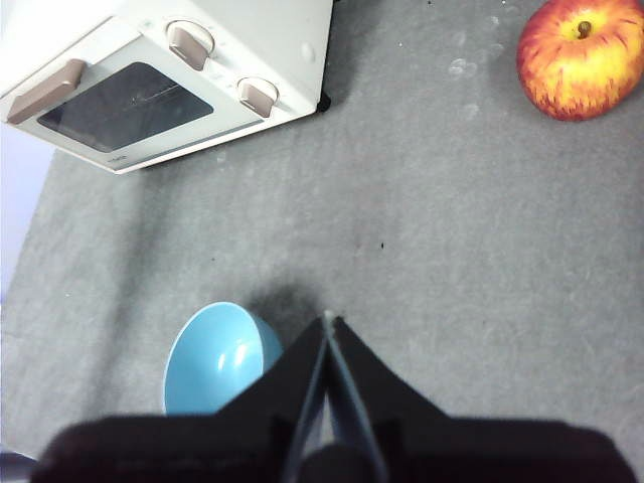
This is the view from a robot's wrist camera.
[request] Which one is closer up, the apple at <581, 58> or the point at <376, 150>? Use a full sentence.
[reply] Of the apple at <581, 58> and the point at <376, 150>, the camera is closer to the apple at <581, 58>.
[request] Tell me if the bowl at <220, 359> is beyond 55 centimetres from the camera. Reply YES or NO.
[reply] NO
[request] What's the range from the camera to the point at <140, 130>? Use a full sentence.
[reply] From the lens, the point at <140, 130> is about 52.6 centimetres away.
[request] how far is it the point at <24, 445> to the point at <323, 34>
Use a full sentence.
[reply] The real-world distance between the point at <24, 445> and the point at <323, 34> is approximately 66.8 centimetres.
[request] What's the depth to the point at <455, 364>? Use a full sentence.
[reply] Measured from the camera, the point at <455, 364> is 31.4 centimetres away.
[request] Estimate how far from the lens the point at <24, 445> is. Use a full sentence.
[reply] In this image, the depth of the point at <24, 445> is roughly 62.8 centimetres.
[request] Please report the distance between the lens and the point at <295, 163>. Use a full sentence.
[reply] The distance from the camera to the point at <295, 163> comes out to 47.4 centimetres.
